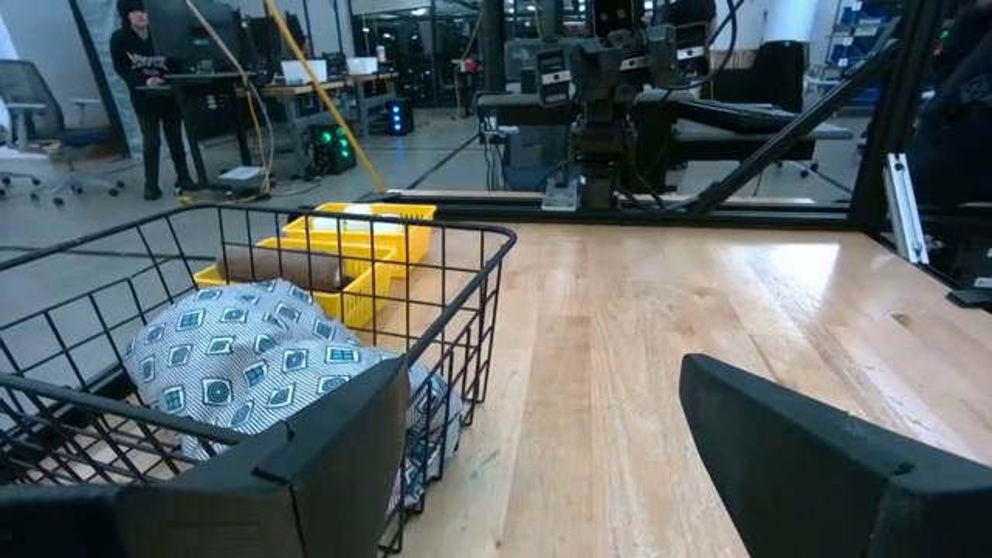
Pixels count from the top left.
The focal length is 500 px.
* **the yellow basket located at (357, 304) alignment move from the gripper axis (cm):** left: 14.3, down: 12.1
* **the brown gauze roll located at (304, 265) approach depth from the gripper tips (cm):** 34.6
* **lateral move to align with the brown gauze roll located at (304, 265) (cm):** left: 19.3
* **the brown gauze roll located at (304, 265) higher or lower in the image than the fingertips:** higher
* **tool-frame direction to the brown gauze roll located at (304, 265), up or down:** down
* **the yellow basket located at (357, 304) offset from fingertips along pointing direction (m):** 0.332
